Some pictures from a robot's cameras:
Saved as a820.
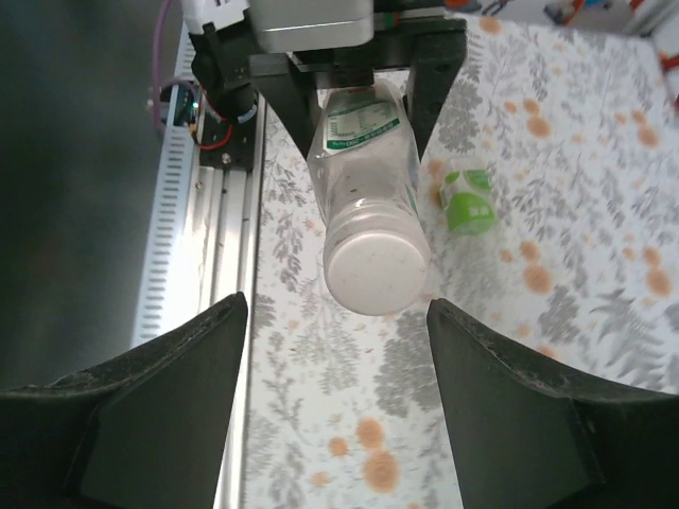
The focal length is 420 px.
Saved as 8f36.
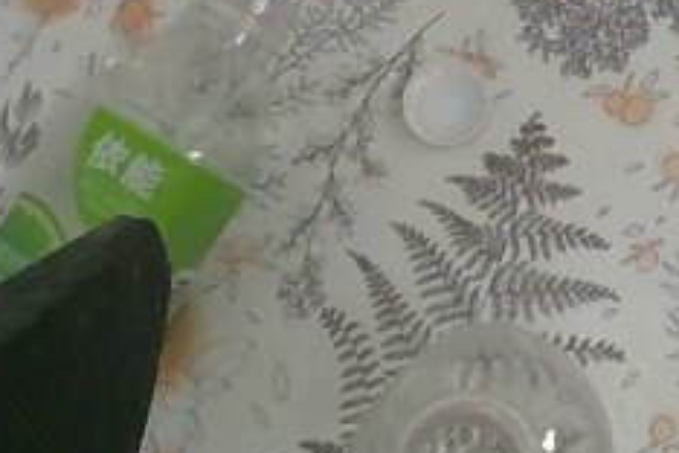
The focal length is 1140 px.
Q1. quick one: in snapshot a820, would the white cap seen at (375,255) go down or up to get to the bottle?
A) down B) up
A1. B)

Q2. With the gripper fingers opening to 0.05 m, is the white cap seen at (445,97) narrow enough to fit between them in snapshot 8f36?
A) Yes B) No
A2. A)

